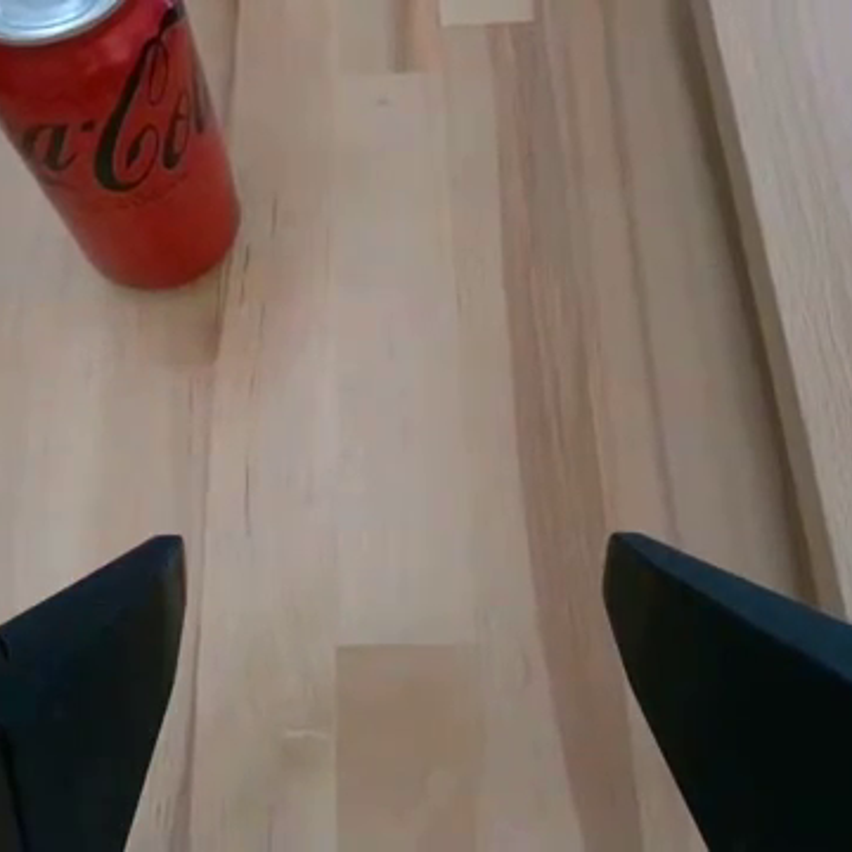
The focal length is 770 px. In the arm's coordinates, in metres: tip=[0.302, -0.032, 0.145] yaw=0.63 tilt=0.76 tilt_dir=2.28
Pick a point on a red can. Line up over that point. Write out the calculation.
Red can: pixel (84, 67)
Going straight down, the gripper lands at: (400, 669)
Offset right in the image ~ -0.078 m
Offset up in the image ~ 0.140 m
Image right, in the arm's axes = (cos(yaw), sin(yaw)) = (cos(0.63), sin(0.63)) = (0.808, 0.589)
Image up, in the arm's axes = (-sin(yaw), cos(yaw)) = (-0.589, 0.808)
Move = offset right * image right + offset up * image up = -0.078 * (0.808, 0.589) + 0.140 * (-0.589, 0.808) = (-0.145, 0.067) m
Target = tip + move = (0.302, -0.032) + (-0.145, 0.067) = (0.157, 0.035) m
Distance to move = sqrt((-0.145)**2 + 0.067**2) = 0.160 m
Lined up before the move (within 0.02 m)? 0.160 >= 0.02, so no
